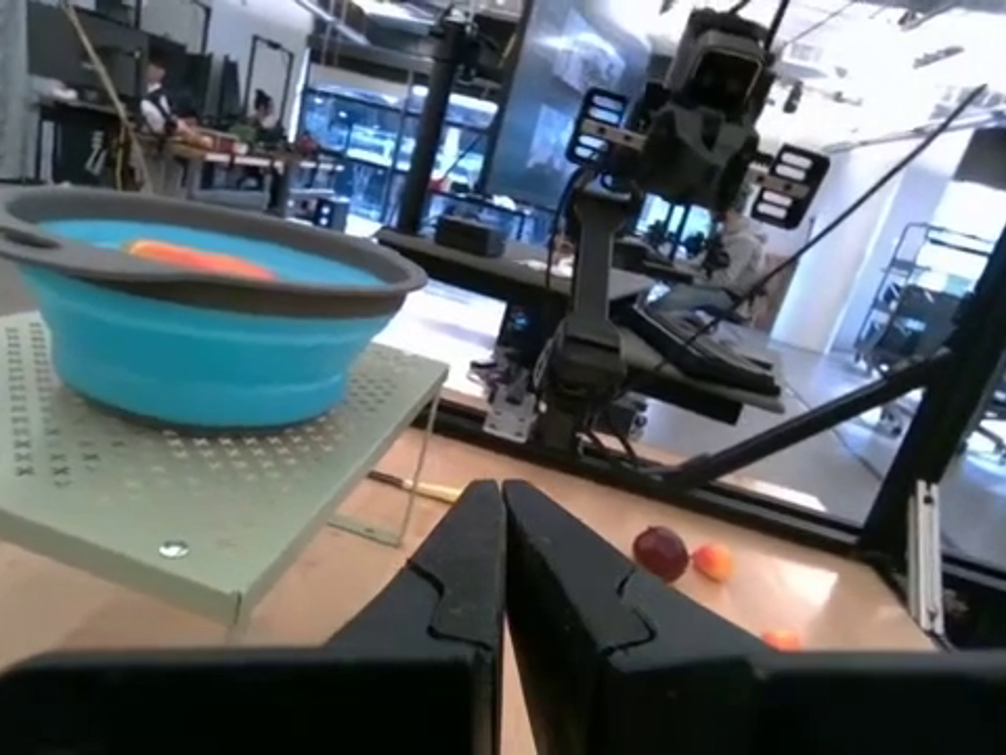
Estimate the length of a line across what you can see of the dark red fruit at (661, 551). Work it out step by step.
True size: about 4.8 cm
Endpoints: (638, 536), (686, 568)
Size in pixels = sqrt((686 - 638)^2 + (568 - 536)^2) = 58 px
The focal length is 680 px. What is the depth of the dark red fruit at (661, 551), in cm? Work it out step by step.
Depth = focal length * true size / size in pixels = 680 * 4.8 / 58 = 56.3 cm
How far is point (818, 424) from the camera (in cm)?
70.9
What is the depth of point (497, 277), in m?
1.25
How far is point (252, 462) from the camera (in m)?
0.29
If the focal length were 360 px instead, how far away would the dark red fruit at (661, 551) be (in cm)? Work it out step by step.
Depth = focal length * true size / size in pixels = 360 * 4.8 / 58 = 29.8 cm
